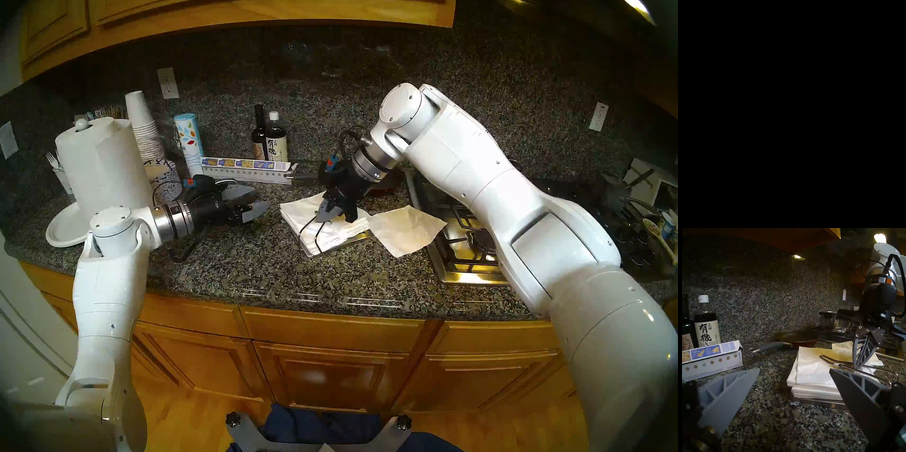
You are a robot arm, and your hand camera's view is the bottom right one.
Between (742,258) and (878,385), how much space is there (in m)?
0.561

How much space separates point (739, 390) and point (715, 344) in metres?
0.241

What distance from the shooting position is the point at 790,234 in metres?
0.385

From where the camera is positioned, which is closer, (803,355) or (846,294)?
(803,355)

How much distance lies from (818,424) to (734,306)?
47.5 cm

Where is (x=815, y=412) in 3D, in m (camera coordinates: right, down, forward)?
(0.036, 0.122, 0.173)

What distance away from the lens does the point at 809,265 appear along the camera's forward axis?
66.3cm

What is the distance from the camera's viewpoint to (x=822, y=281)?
803mm

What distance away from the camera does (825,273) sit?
0.806 metres

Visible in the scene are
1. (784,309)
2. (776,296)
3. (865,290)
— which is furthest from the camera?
(784,309)

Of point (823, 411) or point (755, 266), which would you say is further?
point (755, 266)

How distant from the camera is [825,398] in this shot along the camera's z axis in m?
0.180

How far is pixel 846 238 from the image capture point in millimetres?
627

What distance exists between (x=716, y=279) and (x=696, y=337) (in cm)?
22.5

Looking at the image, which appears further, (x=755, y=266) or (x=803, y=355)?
(x=755, y=266)

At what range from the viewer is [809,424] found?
0.152m

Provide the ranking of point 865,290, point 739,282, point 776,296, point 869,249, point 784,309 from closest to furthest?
point 865,290 → point 739,282 → point 776,296 → point 784,309 → point 869,249

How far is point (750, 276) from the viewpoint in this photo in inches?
17.46

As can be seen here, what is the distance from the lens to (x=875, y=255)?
0.215 metres

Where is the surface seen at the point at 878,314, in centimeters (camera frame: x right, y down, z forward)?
(15.5, -4.6, 18.2)

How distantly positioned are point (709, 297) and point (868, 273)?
504mm

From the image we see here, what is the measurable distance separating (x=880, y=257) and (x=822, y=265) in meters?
0.657

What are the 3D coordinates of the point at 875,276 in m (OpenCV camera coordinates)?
(0.179, -0.140, 0.206)
